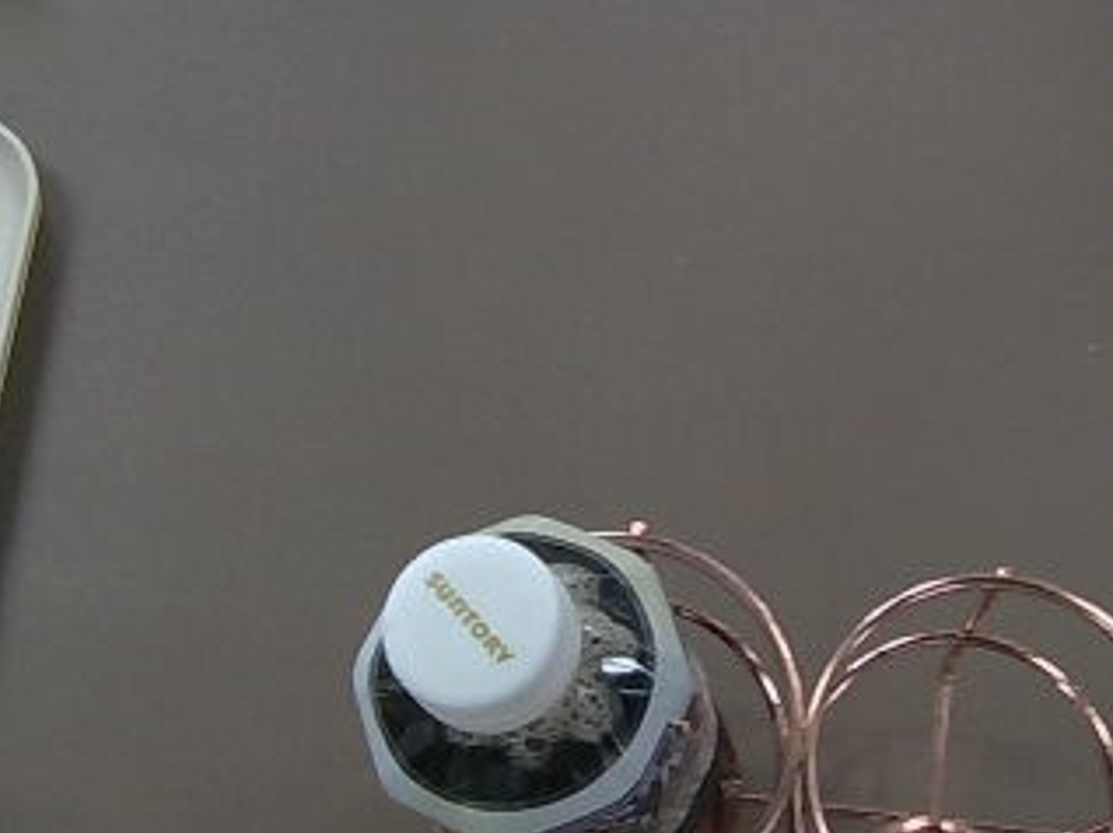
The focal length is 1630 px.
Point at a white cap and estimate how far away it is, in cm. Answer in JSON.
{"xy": [481, 624], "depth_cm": 31.4}
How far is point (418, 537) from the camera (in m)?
0.512
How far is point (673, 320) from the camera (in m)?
0.543
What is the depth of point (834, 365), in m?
0.542
